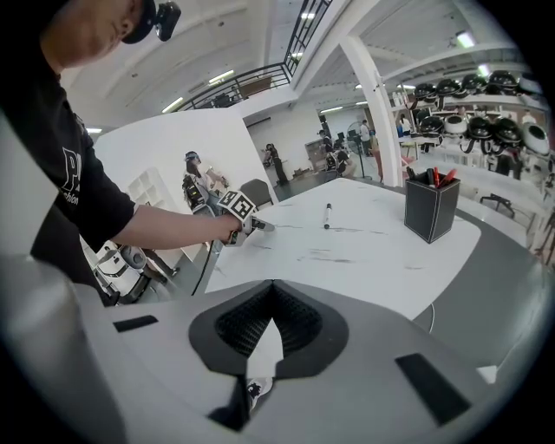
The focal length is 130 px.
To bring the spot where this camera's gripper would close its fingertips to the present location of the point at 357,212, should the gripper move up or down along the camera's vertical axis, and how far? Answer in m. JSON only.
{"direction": "up", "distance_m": 0.066}

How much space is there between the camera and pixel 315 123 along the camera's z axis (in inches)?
164.02

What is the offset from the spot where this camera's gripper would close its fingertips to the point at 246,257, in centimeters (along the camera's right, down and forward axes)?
(-8.1, 7.7, 30.4)

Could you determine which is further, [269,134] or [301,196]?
[269,134]

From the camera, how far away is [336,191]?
0.580 m

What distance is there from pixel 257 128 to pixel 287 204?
444.4 cm

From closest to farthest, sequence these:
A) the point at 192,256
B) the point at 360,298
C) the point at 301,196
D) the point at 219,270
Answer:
1. the point at 360,298
2. the point at 219,270
3. the point at 301,196
4. the point at 192,256

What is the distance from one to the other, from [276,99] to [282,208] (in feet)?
12.833

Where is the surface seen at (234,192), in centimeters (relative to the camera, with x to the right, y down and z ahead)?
(-11.5, -7.1, 37.2)

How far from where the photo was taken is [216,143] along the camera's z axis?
2.019m

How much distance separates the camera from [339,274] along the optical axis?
233 mm

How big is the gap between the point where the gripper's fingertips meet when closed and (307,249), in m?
0.251

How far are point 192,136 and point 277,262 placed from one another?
263.3cm

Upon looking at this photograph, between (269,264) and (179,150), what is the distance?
267.7 cm

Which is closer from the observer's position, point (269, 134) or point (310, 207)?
point (310, 207)

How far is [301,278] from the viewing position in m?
0.262

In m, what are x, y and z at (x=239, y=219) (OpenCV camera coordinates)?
(-0.098, 0.008, 0.367)

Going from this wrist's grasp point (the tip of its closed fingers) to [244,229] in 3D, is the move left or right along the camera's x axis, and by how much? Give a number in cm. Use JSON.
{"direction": "left", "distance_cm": 8.0}

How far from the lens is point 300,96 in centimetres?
294.4

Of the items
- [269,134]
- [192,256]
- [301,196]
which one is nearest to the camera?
[301,196]

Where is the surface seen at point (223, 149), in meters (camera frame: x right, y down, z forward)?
(-0.891, -1.190, 2.080)

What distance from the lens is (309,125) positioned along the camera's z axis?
4141 millimetres

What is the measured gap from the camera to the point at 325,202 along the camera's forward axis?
20.81 inches

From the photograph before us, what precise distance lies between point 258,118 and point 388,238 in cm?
494.0

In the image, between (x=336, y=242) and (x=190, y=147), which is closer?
(x=336, y=242)

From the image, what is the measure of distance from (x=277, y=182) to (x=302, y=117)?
2583 mm

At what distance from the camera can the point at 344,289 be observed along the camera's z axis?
0.662 ft
